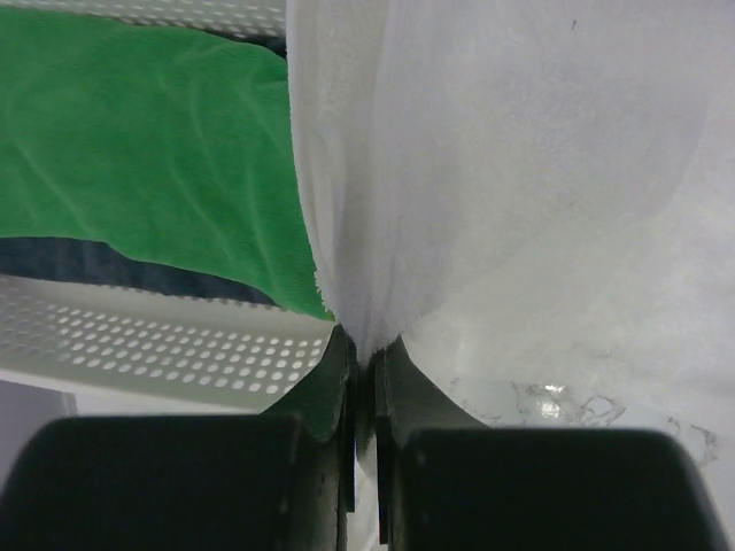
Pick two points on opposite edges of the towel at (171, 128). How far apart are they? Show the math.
Physical size ≈ 15.5 cm
Endpoints: (139, 260), (195, 32)
Apparent size = √((195 − 139)² + (260 − 32)²) = 235 px
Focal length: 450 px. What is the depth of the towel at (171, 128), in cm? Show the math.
Depth = focal length × physical size ÷ apparent size = 450 × 15.5 ÷ 235 = 29.7 cm
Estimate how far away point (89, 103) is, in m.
0.279
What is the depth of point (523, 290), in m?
0.290
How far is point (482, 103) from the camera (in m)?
0.245
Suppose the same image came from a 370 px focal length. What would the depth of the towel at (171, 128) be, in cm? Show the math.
Depth = focal length × physical size ÷ apparent size = 370 × 15.5 ÷ 235 = 24.4 cm
